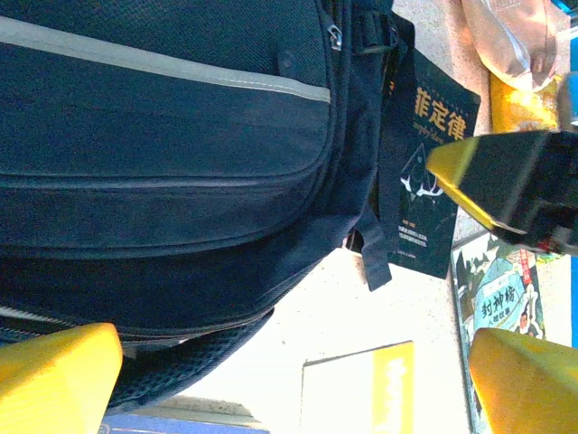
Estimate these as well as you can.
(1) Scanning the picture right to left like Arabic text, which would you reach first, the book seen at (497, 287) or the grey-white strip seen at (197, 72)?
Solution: The book.
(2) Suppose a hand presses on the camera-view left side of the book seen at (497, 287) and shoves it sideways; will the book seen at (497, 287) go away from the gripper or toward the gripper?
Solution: Away from the gripper.
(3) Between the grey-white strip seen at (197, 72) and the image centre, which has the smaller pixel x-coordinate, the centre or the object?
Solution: The object.
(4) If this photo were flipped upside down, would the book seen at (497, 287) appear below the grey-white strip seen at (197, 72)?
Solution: No.
